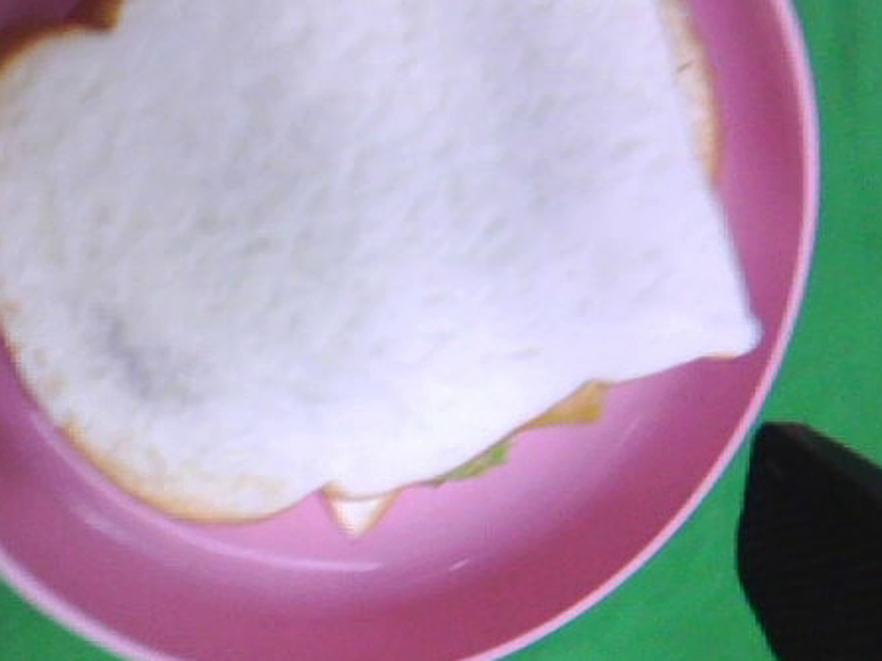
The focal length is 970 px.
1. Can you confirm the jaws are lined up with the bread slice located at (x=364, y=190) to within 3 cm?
Yes
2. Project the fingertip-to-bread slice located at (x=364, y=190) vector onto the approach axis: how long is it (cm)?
8.5
